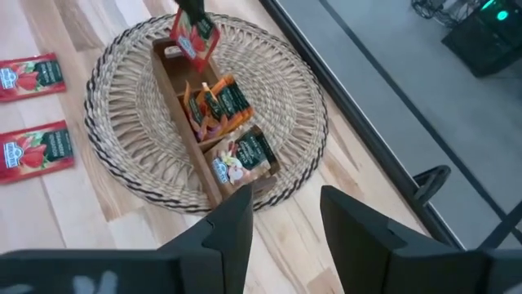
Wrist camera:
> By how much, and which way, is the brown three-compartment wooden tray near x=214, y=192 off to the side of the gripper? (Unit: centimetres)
6.6 cm left
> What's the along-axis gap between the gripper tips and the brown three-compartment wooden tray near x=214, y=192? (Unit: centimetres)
17.4 cm
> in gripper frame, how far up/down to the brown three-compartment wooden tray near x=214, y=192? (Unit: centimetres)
9.9 cm down
